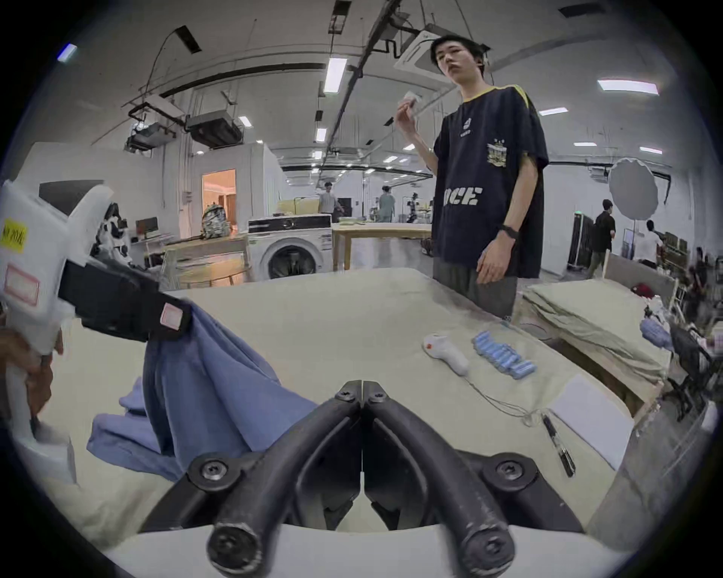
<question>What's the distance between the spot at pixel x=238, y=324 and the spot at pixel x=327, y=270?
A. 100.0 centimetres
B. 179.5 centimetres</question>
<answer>A</answer>
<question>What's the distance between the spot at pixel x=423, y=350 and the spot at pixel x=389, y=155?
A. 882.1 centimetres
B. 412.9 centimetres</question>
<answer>A</answer>
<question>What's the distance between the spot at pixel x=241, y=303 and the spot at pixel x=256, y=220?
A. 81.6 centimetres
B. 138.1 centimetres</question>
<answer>A</answer>
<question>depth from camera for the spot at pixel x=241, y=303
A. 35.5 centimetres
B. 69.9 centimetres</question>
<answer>B</answer>
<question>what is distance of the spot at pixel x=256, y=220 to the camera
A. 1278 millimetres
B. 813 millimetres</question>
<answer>A</answer>
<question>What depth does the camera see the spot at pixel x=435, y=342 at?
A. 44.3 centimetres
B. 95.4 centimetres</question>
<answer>A</answer>
